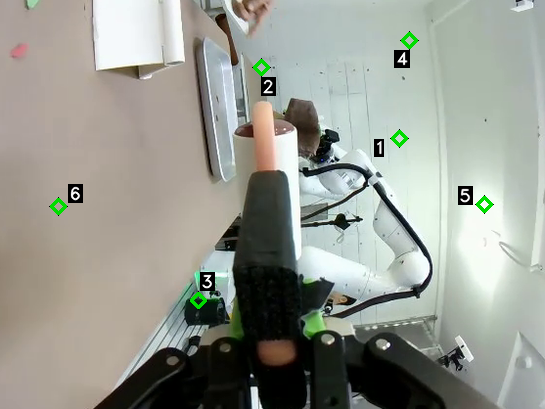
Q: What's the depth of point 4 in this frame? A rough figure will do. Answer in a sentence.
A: Its depth is about 3.9 metres.
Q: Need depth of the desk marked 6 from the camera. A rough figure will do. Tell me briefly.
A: Approximately 0.3 metres.
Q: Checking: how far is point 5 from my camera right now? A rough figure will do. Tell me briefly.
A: Estimated at 3.0 metres.
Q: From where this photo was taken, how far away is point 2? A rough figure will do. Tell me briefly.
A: 4.2 metres or so.
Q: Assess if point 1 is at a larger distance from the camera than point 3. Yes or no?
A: yes
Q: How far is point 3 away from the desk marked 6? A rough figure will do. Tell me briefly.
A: Around 0.7 metres.
